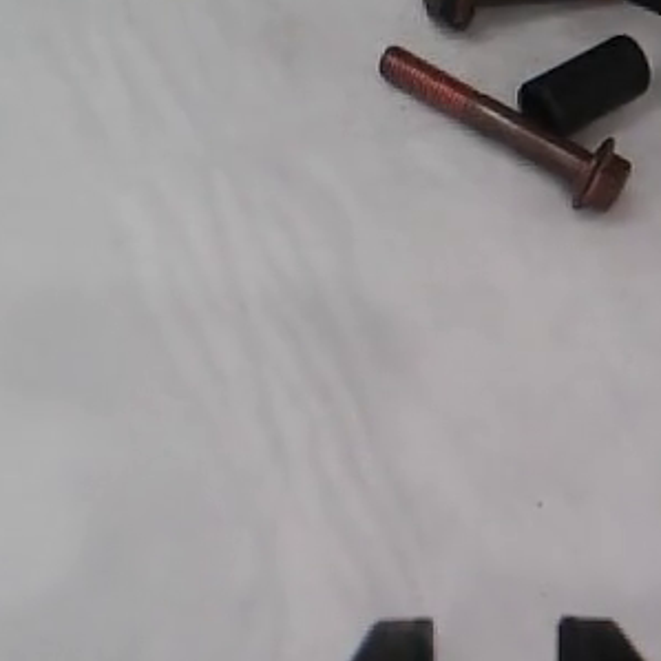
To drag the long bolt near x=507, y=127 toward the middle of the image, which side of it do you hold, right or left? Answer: Left.
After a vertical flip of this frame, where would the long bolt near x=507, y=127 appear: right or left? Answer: Right.
